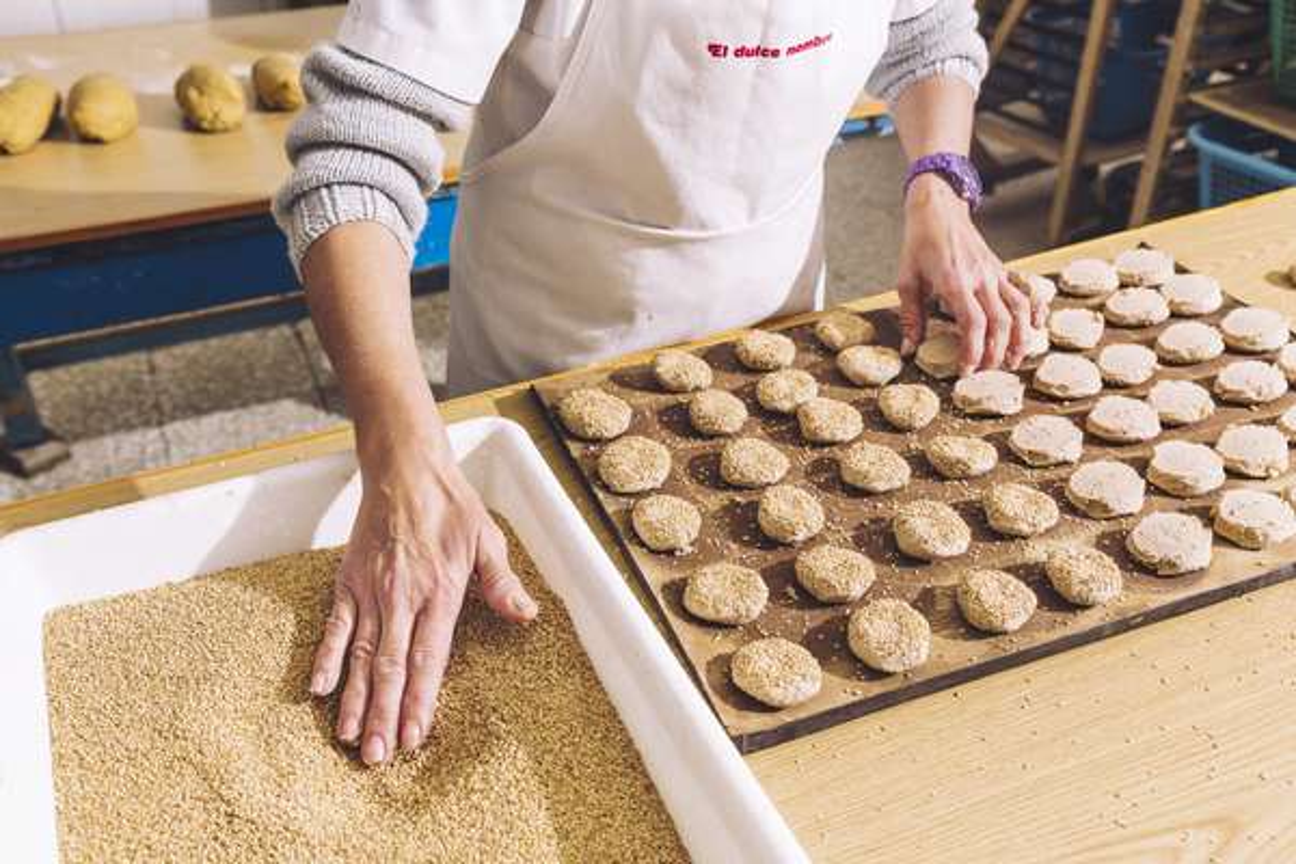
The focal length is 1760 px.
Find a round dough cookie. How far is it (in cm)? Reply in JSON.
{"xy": [776, 672], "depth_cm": 98.1}
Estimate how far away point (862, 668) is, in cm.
100.6
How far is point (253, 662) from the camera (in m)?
0.99
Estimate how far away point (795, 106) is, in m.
1.29
